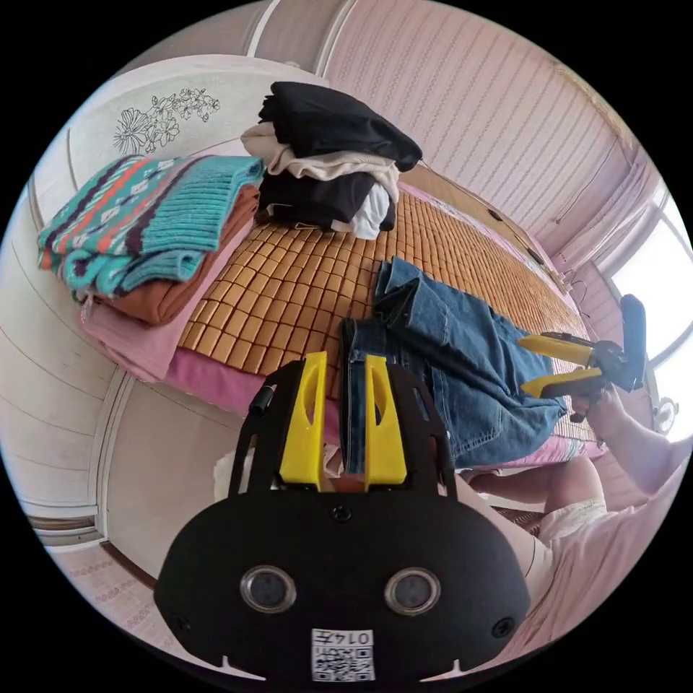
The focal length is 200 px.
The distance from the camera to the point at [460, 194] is 1054 millimetres.
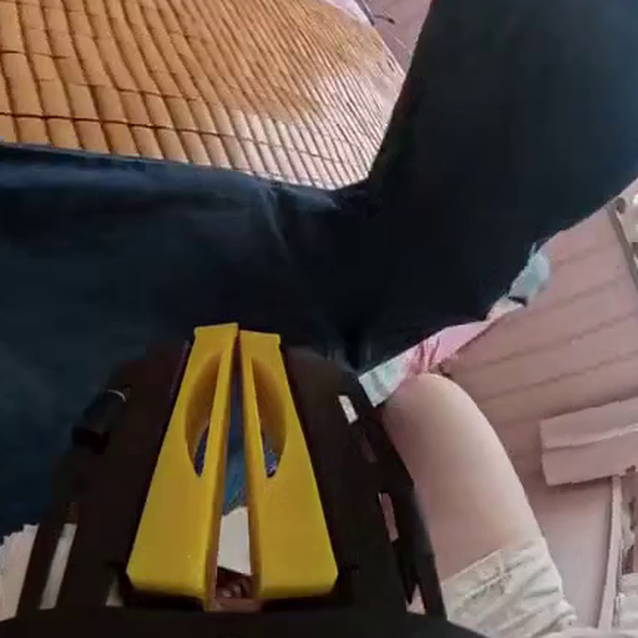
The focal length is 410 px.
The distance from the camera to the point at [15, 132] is 222 millimetres.
